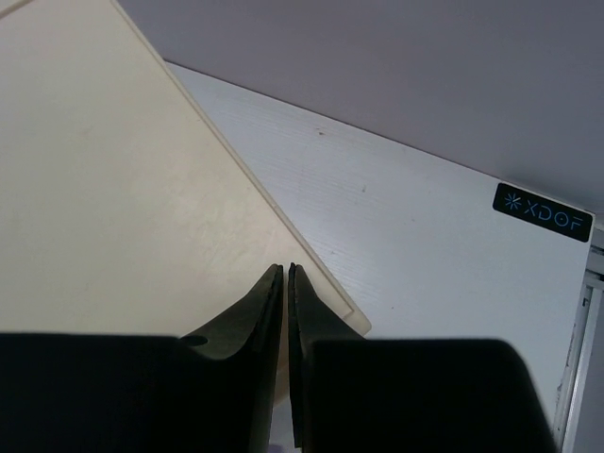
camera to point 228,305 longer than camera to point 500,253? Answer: No
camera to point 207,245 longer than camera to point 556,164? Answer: No
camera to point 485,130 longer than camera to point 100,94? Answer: Yes
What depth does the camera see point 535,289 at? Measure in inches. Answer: Estimated at 15.4 inches.
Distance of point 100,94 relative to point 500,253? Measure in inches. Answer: Looks like 15.5 inches.
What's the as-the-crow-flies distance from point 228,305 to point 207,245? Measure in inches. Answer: Roughly 2.5 inches.
